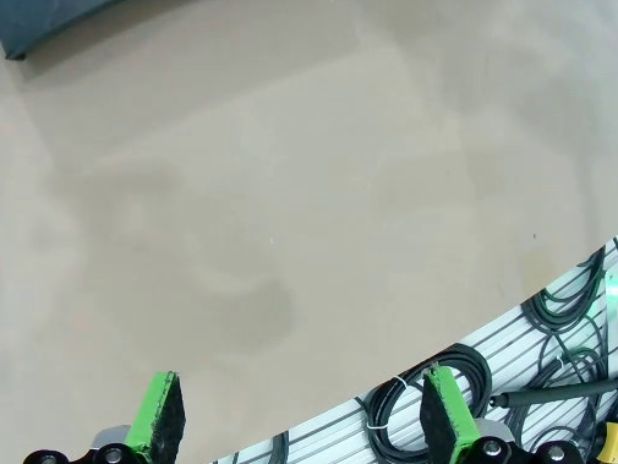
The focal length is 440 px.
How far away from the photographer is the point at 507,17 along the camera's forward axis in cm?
31.2

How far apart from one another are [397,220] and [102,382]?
24.0cm

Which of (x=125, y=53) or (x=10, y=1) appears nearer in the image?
(x=10, y=1)

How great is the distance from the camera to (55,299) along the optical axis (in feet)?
0.848

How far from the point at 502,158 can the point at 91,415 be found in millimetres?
371

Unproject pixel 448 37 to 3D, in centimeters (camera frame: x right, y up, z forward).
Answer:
(10.6, 14.7, 30.1)

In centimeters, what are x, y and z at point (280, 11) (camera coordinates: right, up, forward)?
(-1.7, 14.6, 26.8)

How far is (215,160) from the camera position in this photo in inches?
10.78

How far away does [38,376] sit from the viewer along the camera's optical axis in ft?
0.856

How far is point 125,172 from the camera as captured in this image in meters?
0.260

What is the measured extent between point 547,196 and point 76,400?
0.412 m

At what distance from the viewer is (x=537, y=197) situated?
344mm

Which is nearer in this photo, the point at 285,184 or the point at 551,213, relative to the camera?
the point at 285,184

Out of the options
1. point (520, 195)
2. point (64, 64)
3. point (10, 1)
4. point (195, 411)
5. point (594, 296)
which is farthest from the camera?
point (594, 296)

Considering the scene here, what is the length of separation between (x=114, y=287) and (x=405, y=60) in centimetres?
25.3

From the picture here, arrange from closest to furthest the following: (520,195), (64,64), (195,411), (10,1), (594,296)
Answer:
(10,1) < (64,64) < (195,411) < (520,195) < (594,296)

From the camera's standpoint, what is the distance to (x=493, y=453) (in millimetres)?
87

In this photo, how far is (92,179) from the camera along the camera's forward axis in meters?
0.255

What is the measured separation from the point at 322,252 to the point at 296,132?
0.083 m

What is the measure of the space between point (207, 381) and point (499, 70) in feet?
1.071

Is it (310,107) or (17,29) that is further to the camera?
(310,107)

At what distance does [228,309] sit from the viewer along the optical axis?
29.0 cm

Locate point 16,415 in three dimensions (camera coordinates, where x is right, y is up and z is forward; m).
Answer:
(-0.219, -0.135, 0.259)
